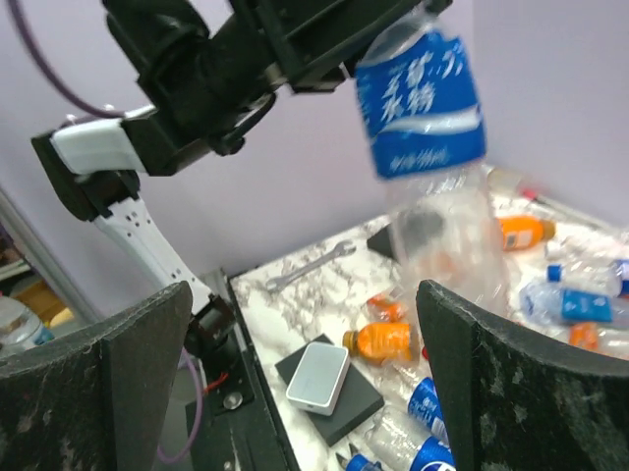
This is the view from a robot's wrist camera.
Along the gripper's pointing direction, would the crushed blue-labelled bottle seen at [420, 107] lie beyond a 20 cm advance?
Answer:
No
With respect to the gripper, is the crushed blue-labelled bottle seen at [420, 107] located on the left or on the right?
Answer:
Right
